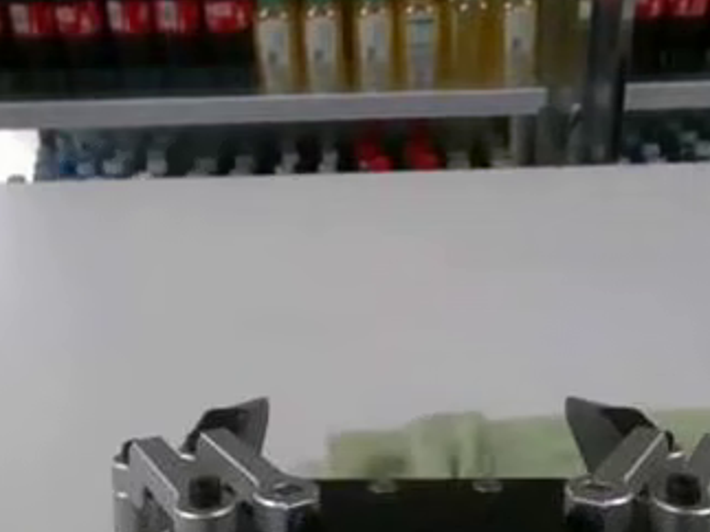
Looking at the point at 350,135 and the point at 14,504, the one further back is the point at 350,135.
The depth of the point at 172,170 is 123.6 cm.
Between the point at 390,154 and the point at 341,176, the object deeper in the scene is the point at 390,154.
A string stretched from the point at 172,170 to the point at 390,108 would measure 40.2 cm.
Measured point to point, the point at 409,106 and the point at 350,135 are 23.1 cm apart.
The depth of the point at 409,106 is 107.5 cm.
Looking through the camera, the point at 390,108 is about 107.7 cm away.
